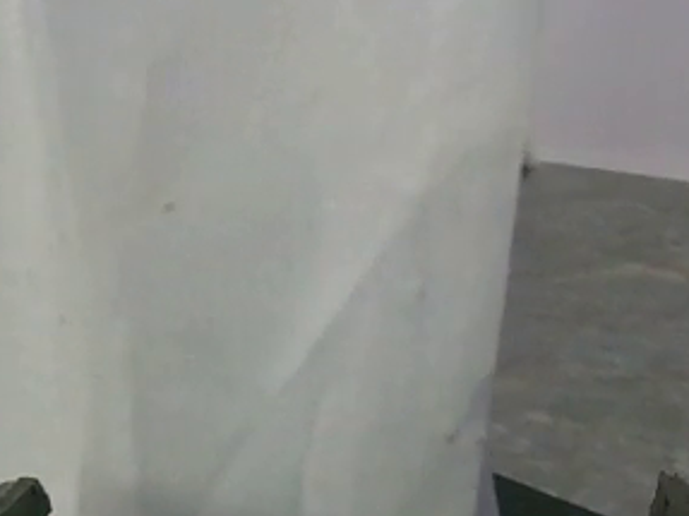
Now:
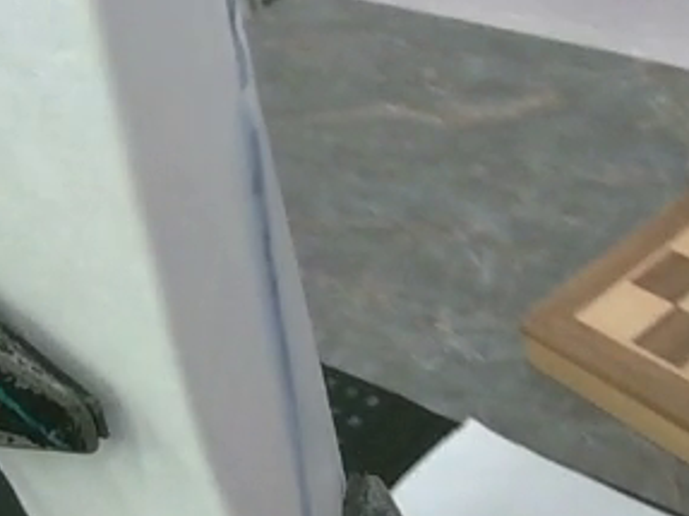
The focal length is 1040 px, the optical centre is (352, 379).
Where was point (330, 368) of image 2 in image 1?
[572, 505]
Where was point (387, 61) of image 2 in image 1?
[629, 224]
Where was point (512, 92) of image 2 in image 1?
out of view
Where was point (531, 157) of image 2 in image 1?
out of view
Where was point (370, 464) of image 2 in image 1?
out of view
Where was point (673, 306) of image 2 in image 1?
out of view
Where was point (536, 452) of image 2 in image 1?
out of view
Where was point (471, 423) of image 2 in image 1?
out of view
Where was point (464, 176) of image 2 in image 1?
out of view
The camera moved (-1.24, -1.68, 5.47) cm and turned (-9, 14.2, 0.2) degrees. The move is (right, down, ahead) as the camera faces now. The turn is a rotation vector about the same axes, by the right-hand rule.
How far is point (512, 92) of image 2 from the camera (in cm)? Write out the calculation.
Match in image 1: out of view, so can't triangulate
Estimated depth ≈ 70.7 cm
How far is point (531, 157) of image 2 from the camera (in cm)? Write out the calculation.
Match in image 1: out of view, so can't triangulate
Estimated depth ≈ 64.6 cm
